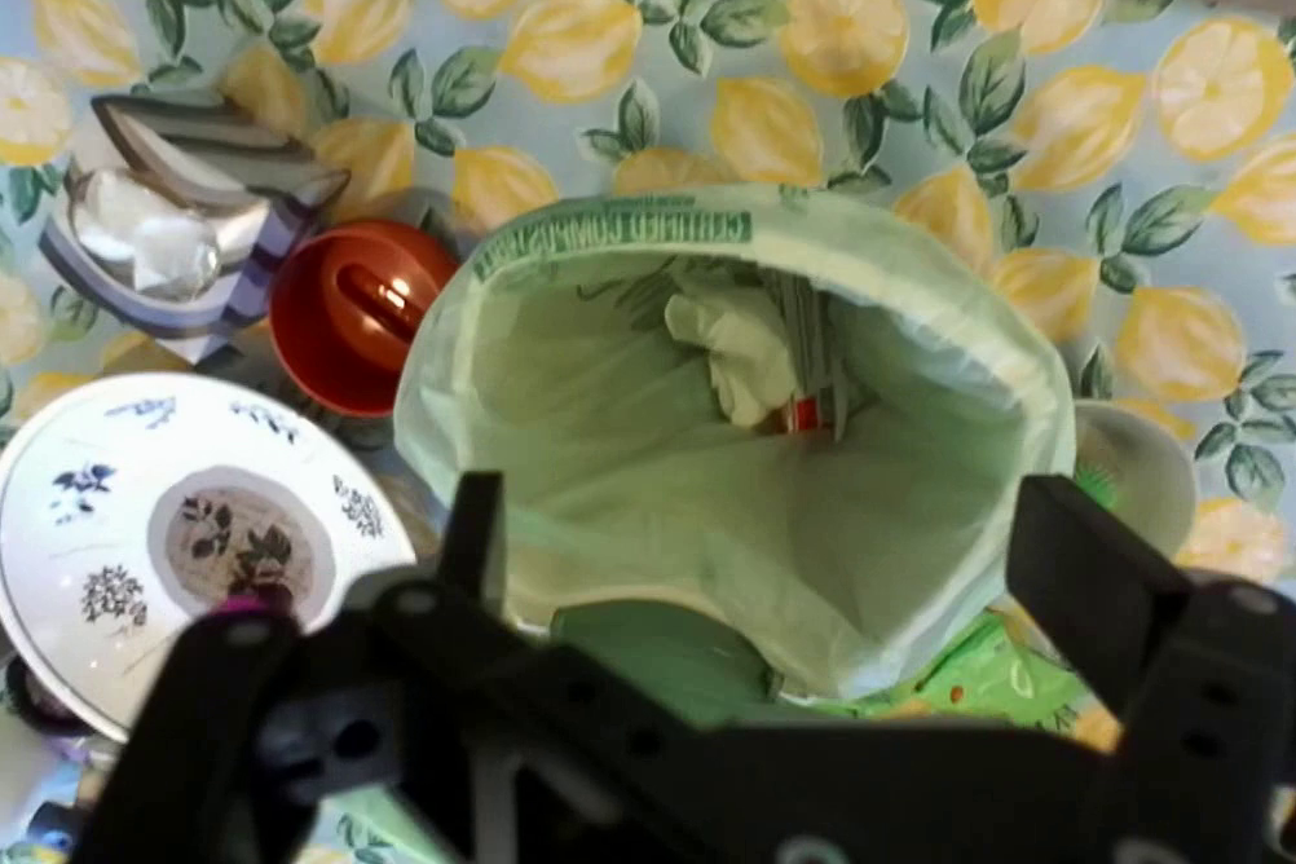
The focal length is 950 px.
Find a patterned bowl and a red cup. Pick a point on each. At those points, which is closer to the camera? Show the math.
Patterned bowl: pixel (180, 499), depth ≈ 74.9 cm
Red cup: pixel (357, 283), depth ≈ 65.8 cm
Compare the depths: 65.8 < 74.9
Closer to the camera: red cup
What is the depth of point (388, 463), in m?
0.72
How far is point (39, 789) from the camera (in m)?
0.84
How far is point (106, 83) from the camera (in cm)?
65.3
